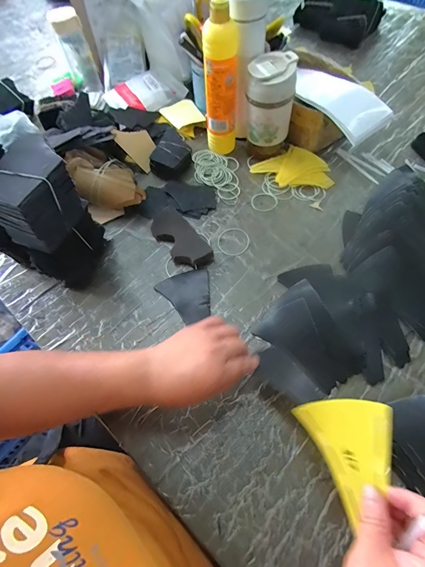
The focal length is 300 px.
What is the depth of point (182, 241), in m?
0.507
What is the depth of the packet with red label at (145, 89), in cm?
69.5
